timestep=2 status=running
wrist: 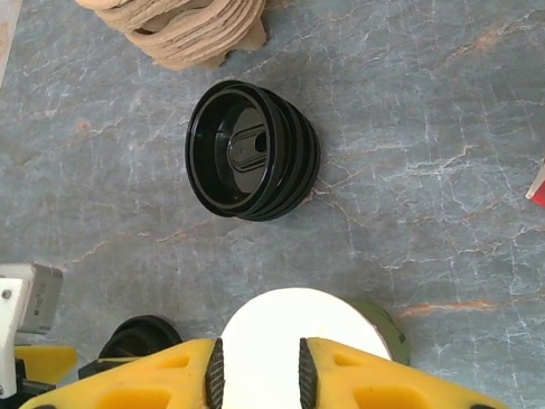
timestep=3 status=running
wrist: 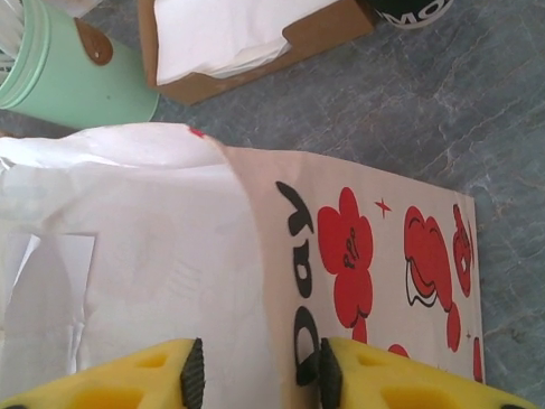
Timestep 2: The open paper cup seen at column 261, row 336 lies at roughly 21 cm from the camera.
